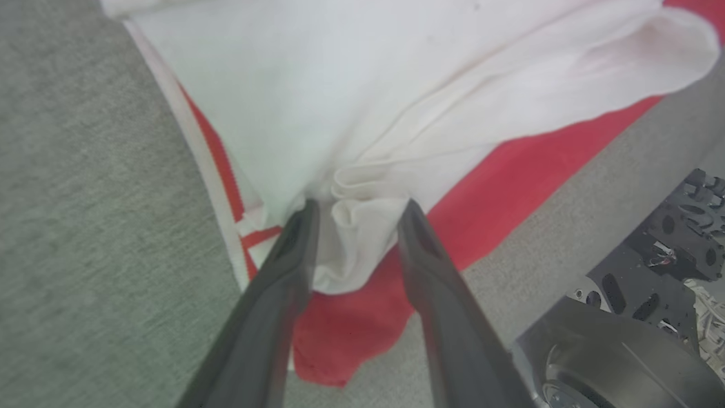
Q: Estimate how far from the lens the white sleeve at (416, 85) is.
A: Looks like 11 centimetres.
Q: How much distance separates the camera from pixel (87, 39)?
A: Its depth is about 9 centimetres.
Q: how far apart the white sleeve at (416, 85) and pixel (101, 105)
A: I'd say 9 centimetres.
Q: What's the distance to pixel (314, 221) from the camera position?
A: Estimated at 10 centimetres.
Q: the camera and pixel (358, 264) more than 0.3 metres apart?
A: nope
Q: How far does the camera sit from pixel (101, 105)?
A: Its depth is about 9 centimetres.
